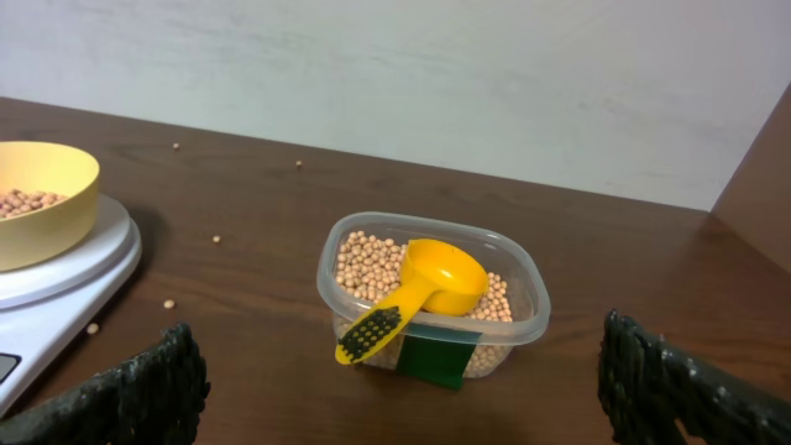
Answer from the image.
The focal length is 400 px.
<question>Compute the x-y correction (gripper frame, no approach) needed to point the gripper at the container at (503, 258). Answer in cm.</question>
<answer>It's 9.0 centimeters to the right and 9.3 centimeters down.</answer>
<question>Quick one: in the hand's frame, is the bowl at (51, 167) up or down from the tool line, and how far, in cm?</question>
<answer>The up/down offset of the bowl at (51, 167) from the tool axis, in the gripper frame, is 2.0 centimeters down.</answer>
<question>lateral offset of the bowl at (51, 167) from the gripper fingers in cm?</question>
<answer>26.8 centimeters to the left, approximately.</answer>
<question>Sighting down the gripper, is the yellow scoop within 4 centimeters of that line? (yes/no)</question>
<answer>no</answer>
